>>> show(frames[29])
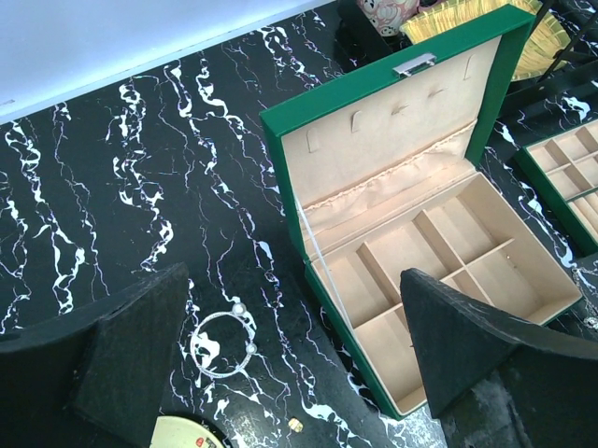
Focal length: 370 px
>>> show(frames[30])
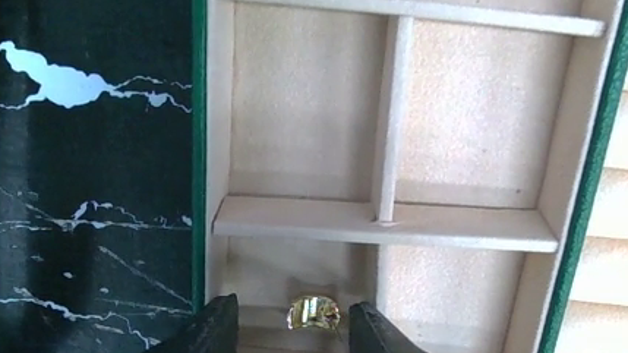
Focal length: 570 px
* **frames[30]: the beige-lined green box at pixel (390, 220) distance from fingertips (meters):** 0.035
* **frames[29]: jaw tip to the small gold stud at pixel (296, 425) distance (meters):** 0.287
